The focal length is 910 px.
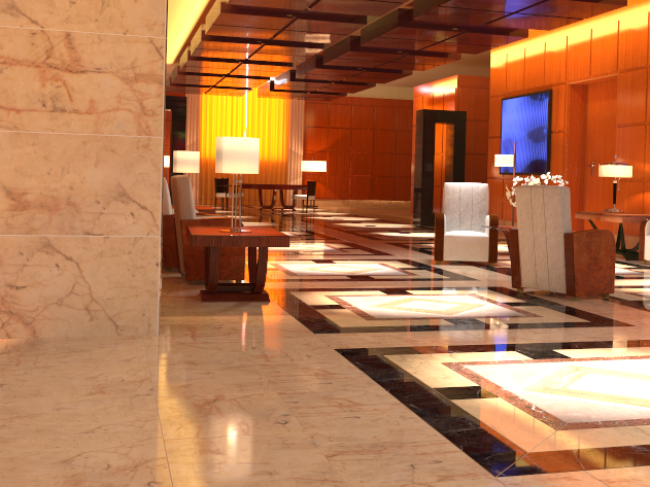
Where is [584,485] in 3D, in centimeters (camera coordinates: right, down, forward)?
(85, 79, 297)

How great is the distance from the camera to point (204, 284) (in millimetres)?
8221

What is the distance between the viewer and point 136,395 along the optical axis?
4.11 m

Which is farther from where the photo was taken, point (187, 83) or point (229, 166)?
point (187, 83)

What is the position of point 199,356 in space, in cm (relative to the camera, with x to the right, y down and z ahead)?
(-67, 60, 499)

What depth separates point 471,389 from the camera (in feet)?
14.1

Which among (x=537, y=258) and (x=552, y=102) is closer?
(x=537, y=258)

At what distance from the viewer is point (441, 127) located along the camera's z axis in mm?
22365

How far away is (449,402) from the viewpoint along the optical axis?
13.3ft

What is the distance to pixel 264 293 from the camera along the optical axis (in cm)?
732

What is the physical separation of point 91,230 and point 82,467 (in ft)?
8.48

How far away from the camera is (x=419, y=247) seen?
13.2 meters

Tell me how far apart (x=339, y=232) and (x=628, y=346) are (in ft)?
36.7

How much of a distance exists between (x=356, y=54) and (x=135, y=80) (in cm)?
1163

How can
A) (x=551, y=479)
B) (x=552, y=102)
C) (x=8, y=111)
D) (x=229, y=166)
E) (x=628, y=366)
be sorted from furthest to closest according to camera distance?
(x=552, y=102) > (x=229, y=166) > (x=8, y=111) > (x=628, y=366) > (x=551, y=479)

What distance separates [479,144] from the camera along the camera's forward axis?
2159cm

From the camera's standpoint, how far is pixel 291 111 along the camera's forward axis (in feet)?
98.7

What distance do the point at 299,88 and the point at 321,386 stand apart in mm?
19819

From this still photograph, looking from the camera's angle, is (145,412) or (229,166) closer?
(145,412)

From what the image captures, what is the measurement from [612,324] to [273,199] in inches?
759

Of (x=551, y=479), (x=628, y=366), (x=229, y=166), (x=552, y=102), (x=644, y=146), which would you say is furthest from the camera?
(x=552, y=102)

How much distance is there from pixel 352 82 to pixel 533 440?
63.8ft

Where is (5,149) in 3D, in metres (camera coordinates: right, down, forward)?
(-1.82, -0.54, 5.36)
